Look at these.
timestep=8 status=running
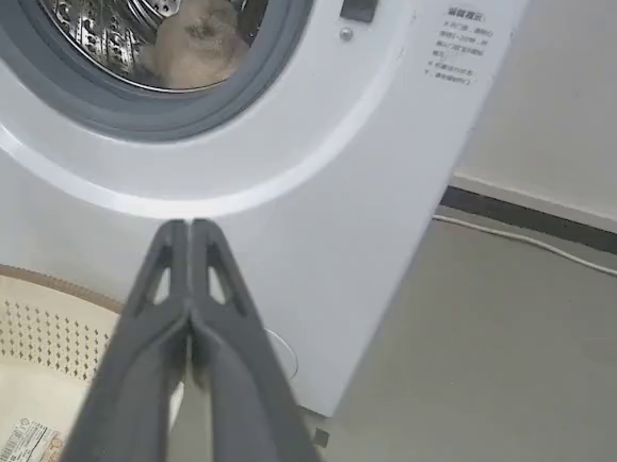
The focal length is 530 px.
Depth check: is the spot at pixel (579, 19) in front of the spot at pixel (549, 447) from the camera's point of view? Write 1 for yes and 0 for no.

0

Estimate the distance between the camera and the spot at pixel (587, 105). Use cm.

About 91.0 centimeters

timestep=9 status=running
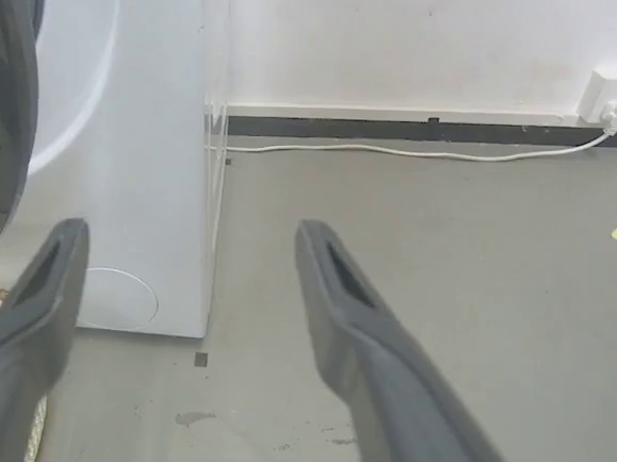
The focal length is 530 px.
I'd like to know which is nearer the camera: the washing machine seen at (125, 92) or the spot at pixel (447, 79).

The washing machine seen at (125, 92)

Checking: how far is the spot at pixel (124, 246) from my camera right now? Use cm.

About 53.9 centimeters

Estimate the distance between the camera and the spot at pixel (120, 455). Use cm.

About 55.8 centimeters

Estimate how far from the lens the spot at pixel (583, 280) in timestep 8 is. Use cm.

About 98.9 centimeters

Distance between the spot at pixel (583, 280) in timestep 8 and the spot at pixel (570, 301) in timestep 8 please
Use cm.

About 6.6 centimeters

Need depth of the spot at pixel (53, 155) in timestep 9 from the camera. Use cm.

About 46.0 centimeters

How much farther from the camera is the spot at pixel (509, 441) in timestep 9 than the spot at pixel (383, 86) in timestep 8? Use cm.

25.1 centimeters

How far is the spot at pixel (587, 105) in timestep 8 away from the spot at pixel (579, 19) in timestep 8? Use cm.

About 13.7 centimeters

